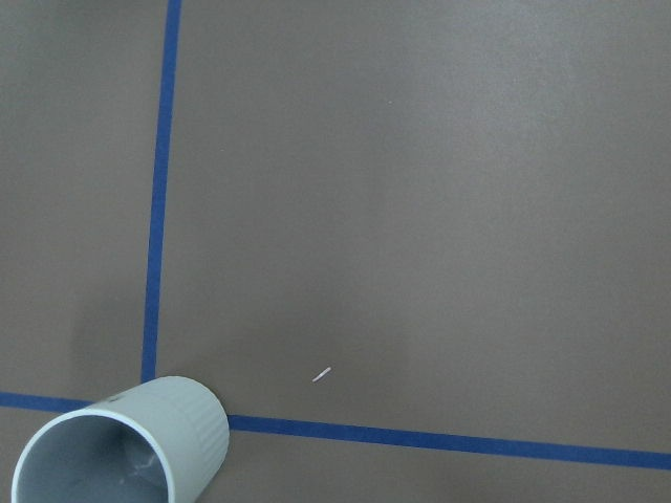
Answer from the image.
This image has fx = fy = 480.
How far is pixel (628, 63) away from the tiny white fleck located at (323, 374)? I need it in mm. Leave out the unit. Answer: 285
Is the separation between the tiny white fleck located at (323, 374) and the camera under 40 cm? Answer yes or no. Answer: Yes
